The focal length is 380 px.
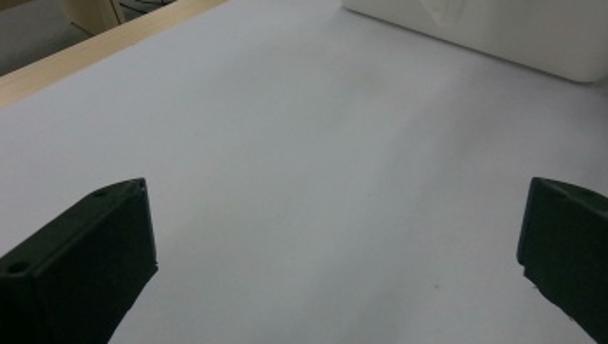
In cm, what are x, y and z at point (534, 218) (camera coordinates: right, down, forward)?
(5.4, 1.1, 8.9)

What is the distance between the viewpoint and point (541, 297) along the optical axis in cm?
19.4

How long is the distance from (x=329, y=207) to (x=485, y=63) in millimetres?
220

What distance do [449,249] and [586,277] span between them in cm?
14.3

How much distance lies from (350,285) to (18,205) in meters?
0.215

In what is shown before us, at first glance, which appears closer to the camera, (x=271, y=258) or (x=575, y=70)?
(x=271, y=258)

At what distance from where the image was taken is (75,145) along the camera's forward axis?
11.08 inches

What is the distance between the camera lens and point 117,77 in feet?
1.124

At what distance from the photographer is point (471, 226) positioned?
0.225 metres

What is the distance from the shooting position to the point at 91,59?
400mm

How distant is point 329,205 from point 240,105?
0.411ft

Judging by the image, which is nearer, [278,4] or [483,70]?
[483,70]

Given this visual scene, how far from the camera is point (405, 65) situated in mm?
343

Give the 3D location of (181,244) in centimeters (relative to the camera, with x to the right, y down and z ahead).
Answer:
(-7.2, 4.2, 22.1)

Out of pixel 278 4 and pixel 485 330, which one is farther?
pixel 278 4

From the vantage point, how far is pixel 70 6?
1.733m

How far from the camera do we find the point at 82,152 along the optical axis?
0.275 metres
